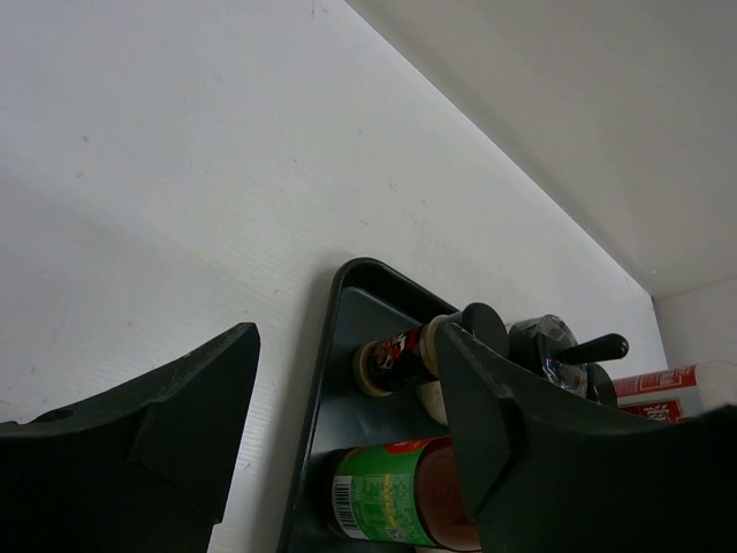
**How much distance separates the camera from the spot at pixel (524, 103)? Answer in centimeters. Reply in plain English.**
The depth of the spot at pixel (524, 103) is 60.3 cm.

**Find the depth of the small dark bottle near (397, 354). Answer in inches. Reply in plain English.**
From the lens, the small dark bottle near (397, 354) is about 11.4 in away.

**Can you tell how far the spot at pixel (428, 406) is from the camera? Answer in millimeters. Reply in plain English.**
Relative to the camera, the spot at pixel (428, 406) sits at a depth of 346 mm.

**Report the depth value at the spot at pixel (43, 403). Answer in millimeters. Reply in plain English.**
From the lens, the spot at pixel (43, 403) is about 199 mm away.

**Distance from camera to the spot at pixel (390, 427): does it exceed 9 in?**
yes

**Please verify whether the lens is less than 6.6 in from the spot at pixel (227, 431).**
yes

